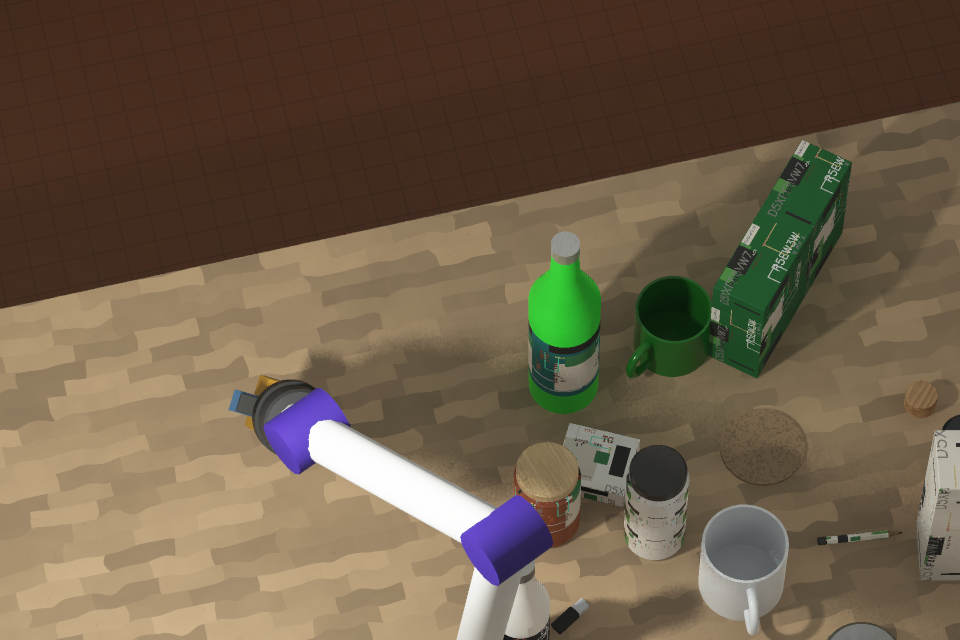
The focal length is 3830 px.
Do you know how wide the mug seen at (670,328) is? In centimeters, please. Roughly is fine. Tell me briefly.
roughly 8cm
